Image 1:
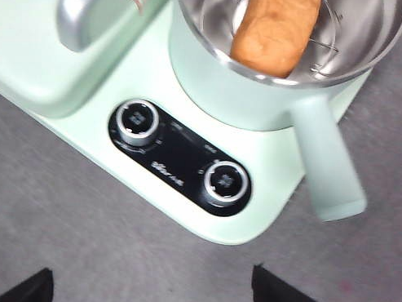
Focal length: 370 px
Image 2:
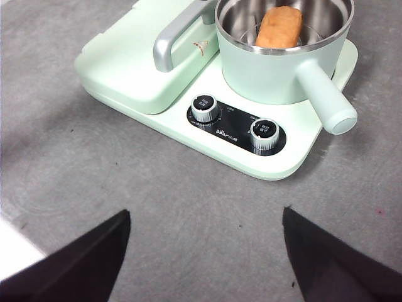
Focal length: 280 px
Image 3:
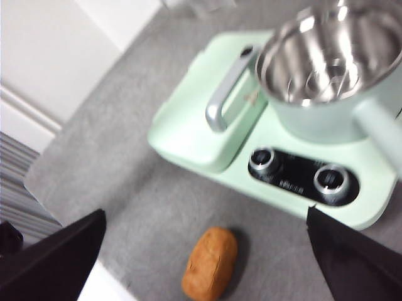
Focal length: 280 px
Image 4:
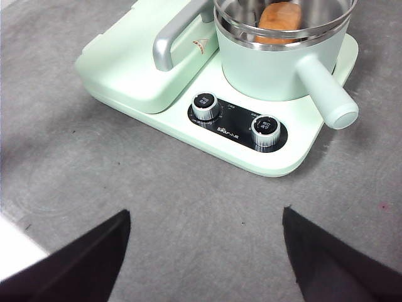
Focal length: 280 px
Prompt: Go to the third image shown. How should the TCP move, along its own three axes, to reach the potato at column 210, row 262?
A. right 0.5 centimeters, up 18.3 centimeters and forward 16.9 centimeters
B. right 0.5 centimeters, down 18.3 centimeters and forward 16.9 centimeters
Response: B. right 0.5 centimeters, down 18.3 centimeters and forward 16.9 centimeters

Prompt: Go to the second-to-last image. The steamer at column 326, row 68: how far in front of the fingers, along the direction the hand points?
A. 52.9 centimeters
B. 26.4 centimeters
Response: B. 26.4 centimeters

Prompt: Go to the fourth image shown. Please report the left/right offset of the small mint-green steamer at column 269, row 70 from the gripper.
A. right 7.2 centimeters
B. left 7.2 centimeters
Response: A. right 7.2 centimeters

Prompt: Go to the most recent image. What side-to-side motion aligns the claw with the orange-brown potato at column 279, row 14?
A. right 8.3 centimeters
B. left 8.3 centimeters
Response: A. right 8.3 centimeters

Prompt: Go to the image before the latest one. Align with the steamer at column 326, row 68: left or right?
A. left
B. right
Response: B. right

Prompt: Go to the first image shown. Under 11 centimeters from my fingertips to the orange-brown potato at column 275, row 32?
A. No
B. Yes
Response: A. No

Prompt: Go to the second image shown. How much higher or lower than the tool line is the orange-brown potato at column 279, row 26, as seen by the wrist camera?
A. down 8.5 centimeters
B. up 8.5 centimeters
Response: B. up 8.5 centimeters

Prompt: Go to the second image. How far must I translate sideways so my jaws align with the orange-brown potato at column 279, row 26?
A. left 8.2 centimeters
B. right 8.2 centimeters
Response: B. right 8.2 centimeters

